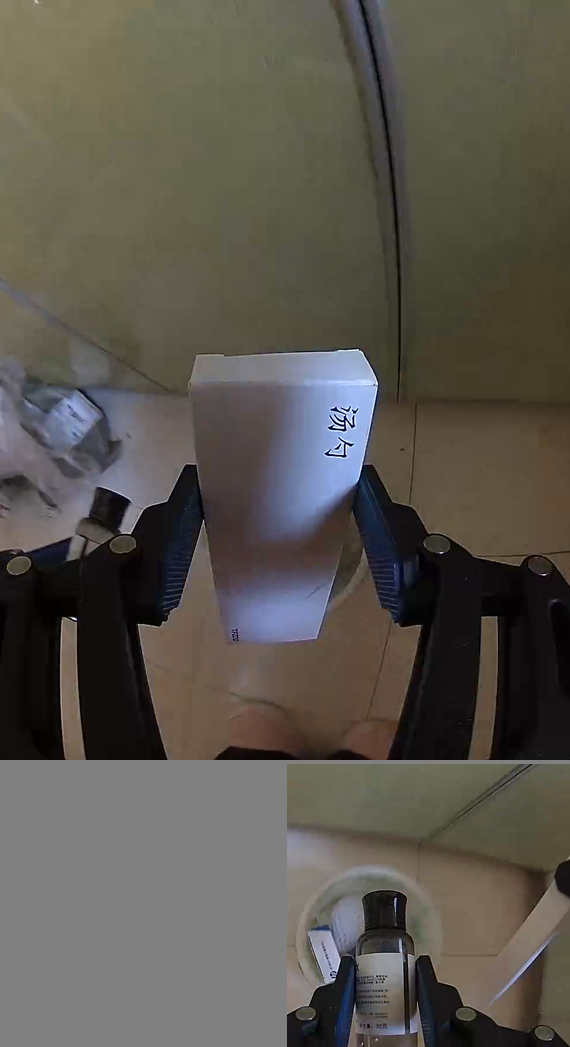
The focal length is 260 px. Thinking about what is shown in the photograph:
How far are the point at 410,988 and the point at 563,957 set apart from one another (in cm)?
53.2

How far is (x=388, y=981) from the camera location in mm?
102

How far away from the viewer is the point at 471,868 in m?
0.506

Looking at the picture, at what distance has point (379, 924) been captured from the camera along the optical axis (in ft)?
0.377

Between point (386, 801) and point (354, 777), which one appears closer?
point (354, 777)

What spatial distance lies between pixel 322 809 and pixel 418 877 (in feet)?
0.662

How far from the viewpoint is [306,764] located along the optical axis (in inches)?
10.64

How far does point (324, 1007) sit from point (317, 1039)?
1.4 centimetres

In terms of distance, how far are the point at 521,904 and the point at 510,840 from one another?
6.07 inches

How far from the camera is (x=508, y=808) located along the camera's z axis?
1.230 ft

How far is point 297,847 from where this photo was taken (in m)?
0.388

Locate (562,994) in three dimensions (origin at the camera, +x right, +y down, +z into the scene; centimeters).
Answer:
(30.7, 19.6, 51.2)

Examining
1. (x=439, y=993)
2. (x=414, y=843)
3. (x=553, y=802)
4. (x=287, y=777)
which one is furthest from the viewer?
(x=414, y=843)

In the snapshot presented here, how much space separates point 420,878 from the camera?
46.2 centimetres

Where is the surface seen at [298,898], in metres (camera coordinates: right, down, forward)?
(-0.205, -0.010, 0.380)

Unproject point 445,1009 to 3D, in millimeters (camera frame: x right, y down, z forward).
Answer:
(6, 35, 84)

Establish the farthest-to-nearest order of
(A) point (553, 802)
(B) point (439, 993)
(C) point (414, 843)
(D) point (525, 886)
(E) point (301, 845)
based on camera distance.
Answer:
1. (D) point (525, 886)
2. (C) point (414, 843)
3. (E) point (301, 845)
4. (A) point (553, 802)
5. (B) point (439, 993)

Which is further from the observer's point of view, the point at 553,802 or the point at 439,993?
the point at 553,802

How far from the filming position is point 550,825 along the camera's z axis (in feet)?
1.332

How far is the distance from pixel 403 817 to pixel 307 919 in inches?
9.17

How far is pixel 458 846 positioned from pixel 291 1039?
1.524ft

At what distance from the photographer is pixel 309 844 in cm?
39.6

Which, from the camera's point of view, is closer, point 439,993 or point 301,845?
point 439,993
